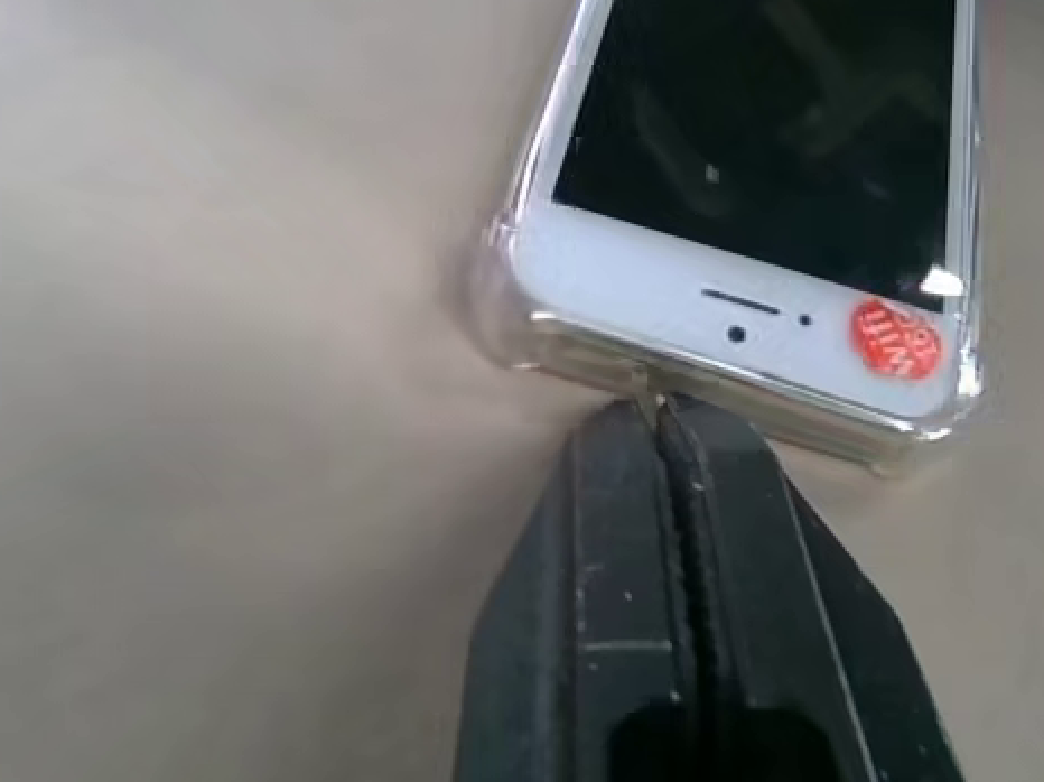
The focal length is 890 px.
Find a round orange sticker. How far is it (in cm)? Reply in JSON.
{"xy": [897, 341], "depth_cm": 10.7}
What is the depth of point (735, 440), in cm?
8.4
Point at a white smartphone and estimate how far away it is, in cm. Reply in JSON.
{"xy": [747, 187], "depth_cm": 11.4}
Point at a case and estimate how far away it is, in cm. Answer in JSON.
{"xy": [523, 337], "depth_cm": 10.4}
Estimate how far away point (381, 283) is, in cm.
10.8
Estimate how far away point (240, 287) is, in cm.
10.4
